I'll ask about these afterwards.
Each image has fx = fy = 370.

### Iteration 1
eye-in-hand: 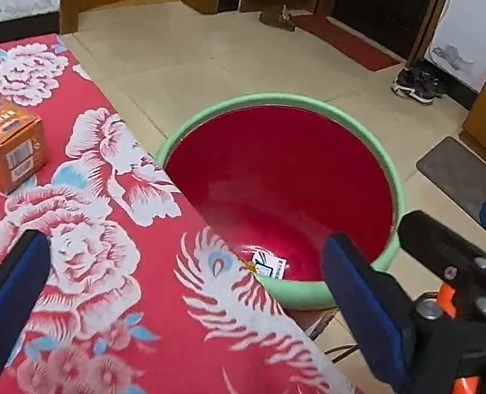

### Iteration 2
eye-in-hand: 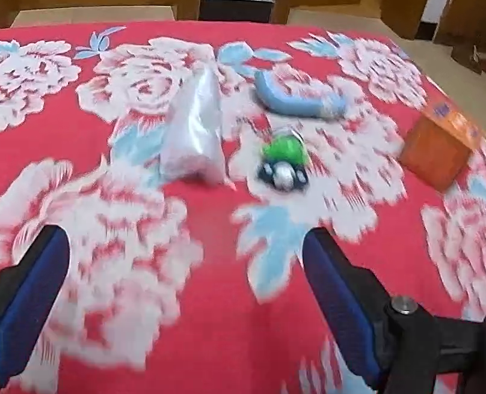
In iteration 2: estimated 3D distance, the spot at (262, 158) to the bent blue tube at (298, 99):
6.0 cm
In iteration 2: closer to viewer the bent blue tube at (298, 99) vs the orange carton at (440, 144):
The orange carton
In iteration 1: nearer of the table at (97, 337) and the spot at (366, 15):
The table at (97, 337)
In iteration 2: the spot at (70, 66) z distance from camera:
26.2 cm
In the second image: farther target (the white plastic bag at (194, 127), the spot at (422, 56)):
The spot at (422, 56)
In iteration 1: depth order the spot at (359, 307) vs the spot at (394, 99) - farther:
The spot at (394, 99)
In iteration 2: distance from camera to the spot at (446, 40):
195.6 cm
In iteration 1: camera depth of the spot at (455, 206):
123.1 cm
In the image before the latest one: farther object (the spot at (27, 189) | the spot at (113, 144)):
The spot at (113, 144)
